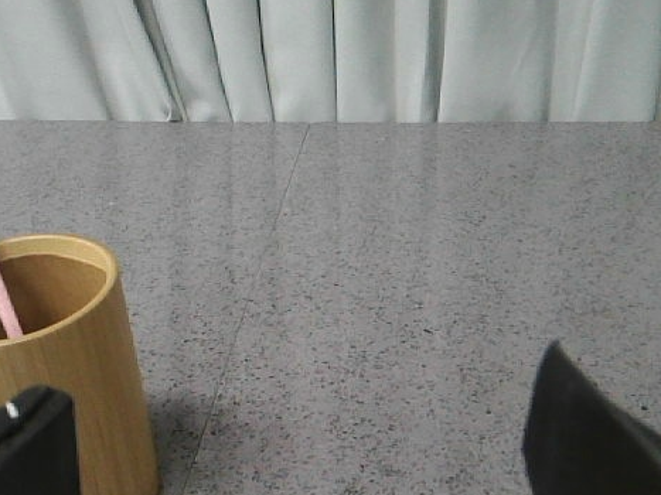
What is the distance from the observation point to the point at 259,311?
47.3 cm

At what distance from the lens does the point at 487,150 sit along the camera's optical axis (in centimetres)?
68.7

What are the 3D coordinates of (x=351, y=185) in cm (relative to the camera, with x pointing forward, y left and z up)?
(63.1, -1.9, 5.6)

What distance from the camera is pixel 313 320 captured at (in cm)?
46.4

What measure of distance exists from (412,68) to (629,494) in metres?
0.678

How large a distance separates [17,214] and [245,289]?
0.812 feet

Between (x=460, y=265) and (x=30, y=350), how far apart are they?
33.6 centimetres

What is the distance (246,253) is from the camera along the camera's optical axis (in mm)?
537

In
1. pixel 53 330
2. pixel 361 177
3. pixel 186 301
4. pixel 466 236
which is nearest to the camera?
pixel 53 330

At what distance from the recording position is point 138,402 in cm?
30.9

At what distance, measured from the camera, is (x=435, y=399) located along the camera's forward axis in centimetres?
40.0

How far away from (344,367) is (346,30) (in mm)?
408

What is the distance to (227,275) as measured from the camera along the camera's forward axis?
0.513 meters

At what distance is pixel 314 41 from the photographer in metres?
0.719

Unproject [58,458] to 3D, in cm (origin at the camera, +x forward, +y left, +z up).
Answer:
(10.7, 4.2, -3.3)

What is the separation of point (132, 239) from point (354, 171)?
218 mm

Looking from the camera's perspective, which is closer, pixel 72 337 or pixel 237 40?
pixel 72 337

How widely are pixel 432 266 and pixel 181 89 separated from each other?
0.394m

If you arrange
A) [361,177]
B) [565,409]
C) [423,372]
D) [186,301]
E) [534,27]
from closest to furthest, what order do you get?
[565,409] → [423,372] → [186,301] → [361,177] → [534,27]

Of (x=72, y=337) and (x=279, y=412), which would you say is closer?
(x=72, y=337)

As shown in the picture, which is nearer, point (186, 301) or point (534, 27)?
point (186, 301)

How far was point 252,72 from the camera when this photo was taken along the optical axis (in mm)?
744

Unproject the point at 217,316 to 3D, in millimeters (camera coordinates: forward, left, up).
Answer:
(469, 77, -47)
